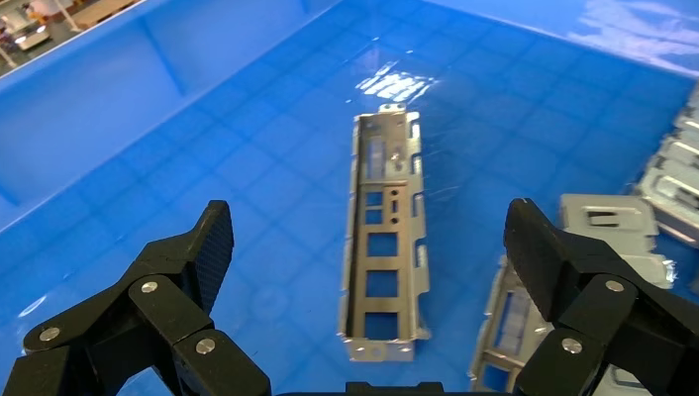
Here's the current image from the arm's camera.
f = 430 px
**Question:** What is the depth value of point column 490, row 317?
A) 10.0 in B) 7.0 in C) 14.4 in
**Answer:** B) 7.0 in

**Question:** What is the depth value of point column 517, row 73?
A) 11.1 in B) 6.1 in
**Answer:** A) 11.1 in

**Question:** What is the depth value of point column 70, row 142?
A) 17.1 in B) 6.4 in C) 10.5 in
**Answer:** C) 10.5 in

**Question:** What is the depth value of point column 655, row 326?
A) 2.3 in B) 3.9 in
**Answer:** B) 3.9 in

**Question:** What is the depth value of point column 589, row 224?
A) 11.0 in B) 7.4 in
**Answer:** B) 7.4 in

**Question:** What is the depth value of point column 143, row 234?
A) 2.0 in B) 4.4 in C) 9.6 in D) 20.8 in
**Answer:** C) 9.6 in

